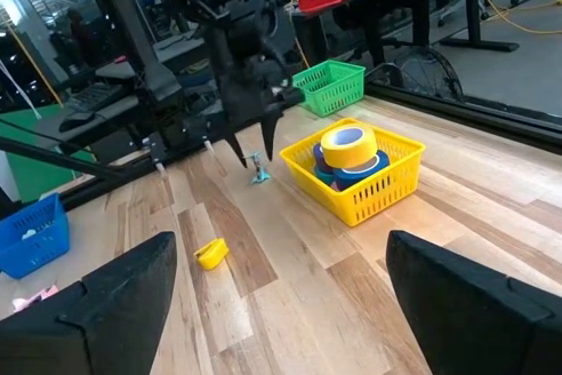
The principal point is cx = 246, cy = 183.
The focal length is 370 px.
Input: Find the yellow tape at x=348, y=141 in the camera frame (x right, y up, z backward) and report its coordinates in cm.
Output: (11.3, 4.7, -42.8)
